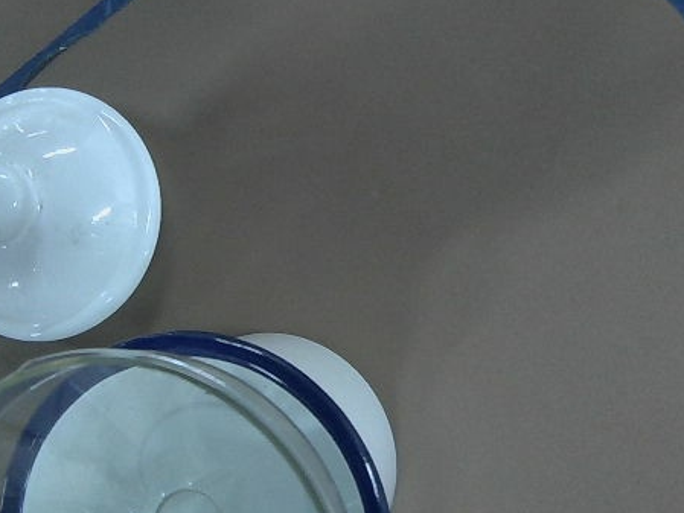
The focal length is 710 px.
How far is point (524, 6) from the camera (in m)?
0.28
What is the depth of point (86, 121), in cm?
29.1
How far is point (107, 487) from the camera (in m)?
0.20
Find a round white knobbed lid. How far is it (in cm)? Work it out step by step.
Location: (43, 209)
Edge pixels: (44, 89), (44, 338)
Span in the image = 338 − 89 = 249 px
Physical span ≈ 10.3 cm
Distance from the camera = focal length × physical span / span in the image = 710 × 10.3 / 249 = 29.4 cm
